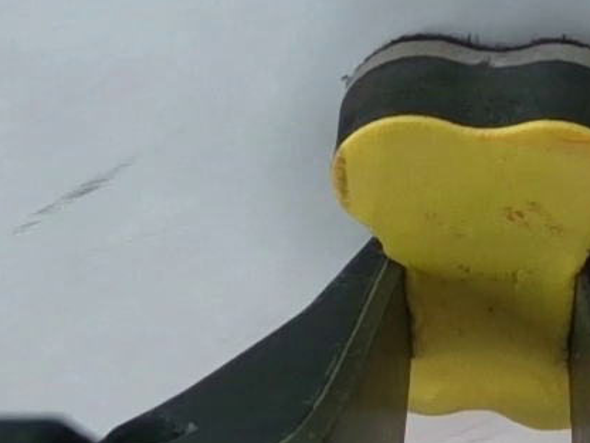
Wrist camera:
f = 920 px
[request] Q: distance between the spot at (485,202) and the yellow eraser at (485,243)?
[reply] roughly 0.7 centimetres
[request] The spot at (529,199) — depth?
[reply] roughly 11.0 centimetres
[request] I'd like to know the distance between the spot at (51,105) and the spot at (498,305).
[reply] roughly 6.9 centimetres
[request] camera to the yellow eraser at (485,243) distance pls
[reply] roughly 11.6 centimetres
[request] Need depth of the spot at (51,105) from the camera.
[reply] roughly 13.8 centimetres
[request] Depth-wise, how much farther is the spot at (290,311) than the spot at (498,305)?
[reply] roughly 3.6 centimetres
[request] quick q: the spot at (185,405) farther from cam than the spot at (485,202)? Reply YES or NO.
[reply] NO
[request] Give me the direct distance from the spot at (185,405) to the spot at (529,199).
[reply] roughly 4.8 centimetres
